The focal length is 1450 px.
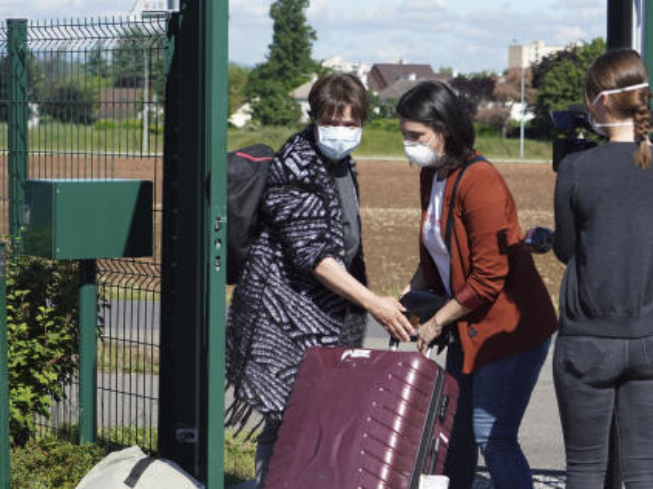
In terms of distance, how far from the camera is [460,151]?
200 inches

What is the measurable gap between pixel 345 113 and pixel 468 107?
0.50 m

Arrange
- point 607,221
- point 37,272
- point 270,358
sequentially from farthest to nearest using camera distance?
point 37,272, point 270,358, point 607,221

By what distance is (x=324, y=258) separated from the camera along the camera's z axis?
5165 millimetres

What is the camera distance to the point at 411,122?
503cm

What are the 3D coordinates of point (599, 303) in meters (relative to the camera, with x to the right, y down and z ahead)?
(0.85, 0.18, 4.51)

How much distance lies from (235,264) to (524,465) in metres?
1.26

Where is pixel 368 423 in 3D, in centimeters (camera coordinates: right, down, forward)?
(14, 60, 490)

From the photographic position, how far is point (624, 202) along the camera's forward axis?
4.49 meters

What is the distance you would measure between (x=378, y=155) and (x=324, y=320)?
235 feet

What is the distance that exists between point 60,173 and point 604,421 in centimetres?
302

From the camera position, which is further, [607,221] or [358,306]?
[358,306]

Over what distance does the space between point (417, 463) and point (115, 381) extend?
1958 millimetres

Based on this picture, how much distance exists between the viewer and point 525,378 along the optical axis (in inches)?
200

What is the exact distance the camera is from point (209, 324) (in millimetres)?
5347

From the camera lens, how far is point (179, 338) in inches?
231

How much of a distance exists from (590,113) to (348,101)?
3.12 feet

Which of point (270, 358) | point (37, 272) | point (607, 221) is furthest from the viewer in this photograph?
point (37, 272)

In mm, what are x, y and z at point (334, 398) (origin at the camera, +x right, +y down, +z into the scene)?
(28, 526, 4991)

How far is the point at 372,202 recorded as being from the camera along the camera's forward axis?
3497 cm

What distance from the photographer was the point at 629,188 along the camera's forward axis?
4.50 m

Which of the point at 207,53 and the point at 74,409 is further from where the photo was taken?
the point at 74,409

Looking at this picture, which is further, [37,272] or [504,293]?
[37,272]
